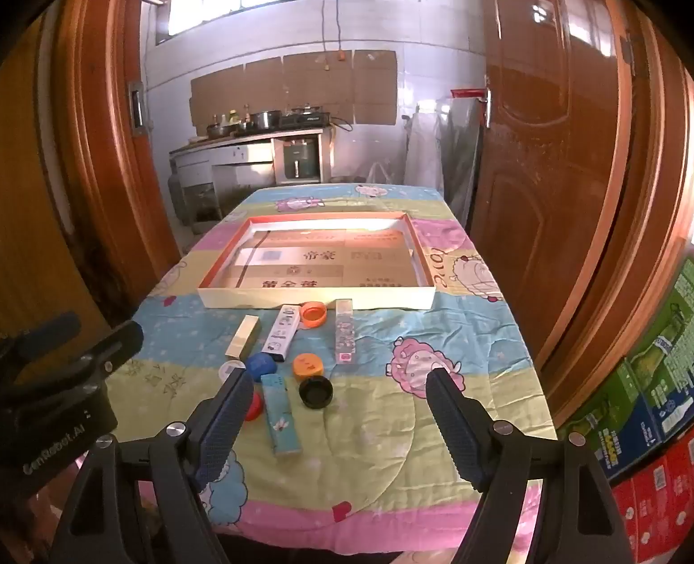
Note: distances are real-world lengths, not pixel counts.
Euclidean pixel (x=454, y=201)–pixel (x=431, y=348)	157 cm
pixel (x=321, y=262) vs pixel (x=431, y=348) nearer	pixel (x=431, y=348)
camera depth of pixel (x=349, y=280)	38 cm
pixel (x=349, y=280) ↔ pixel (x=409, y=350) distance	14 cm
